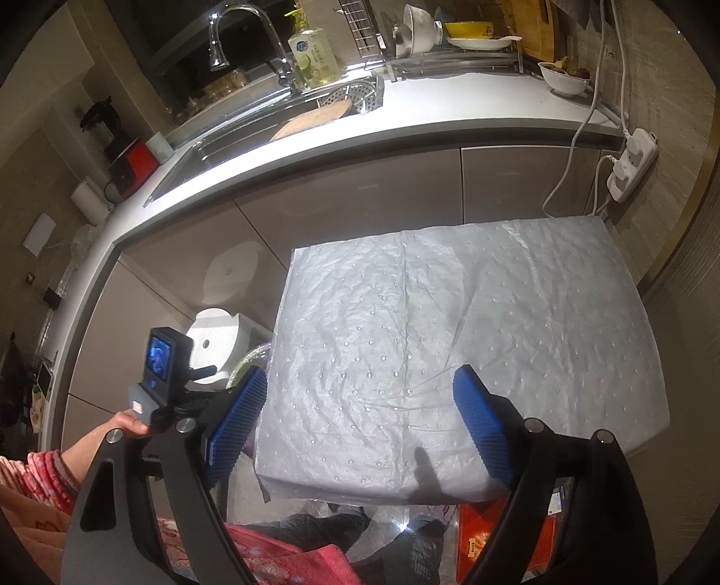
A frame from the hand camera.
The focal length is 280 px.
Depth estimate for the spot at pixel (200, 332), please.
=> About 86.6 centimeters
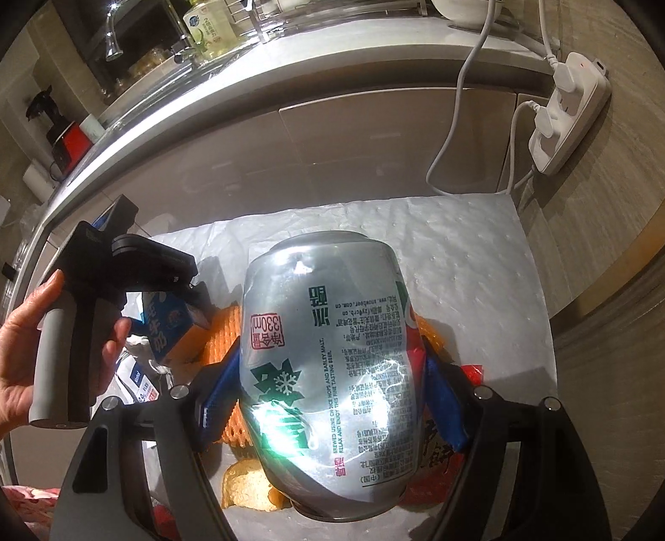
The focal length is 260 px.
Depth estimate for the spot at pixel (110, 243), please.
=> About 13.9 centimeters
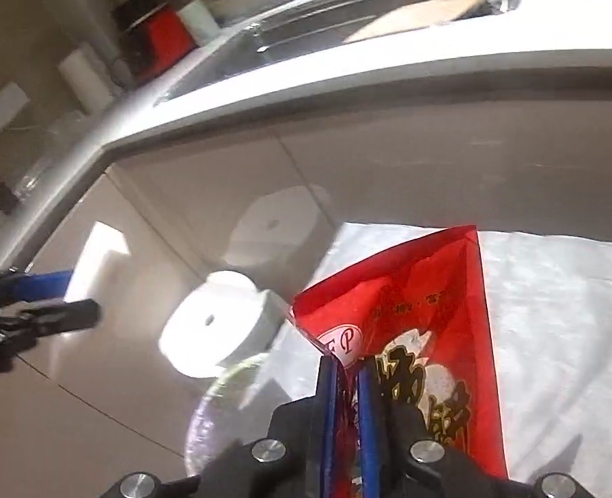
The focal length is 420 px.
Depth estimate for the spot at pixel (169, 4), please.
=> About 112.5 centimeters
